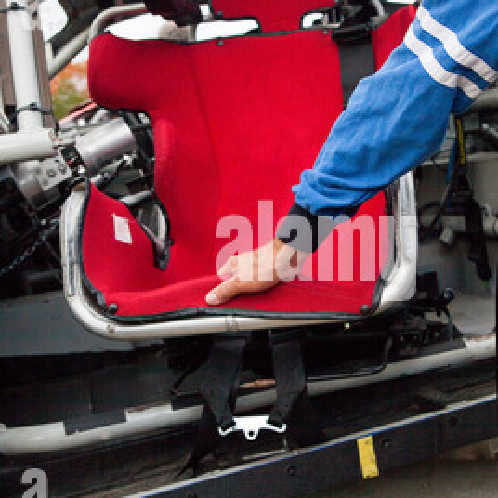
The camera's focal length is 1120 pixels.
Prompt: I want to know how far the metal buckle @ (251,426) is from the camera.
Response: ~1.99 metres.

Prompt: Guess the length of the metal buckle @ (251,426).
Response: ~0.12 metres.

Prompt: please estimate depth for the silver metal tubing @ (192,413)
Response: ~2.07 metres.

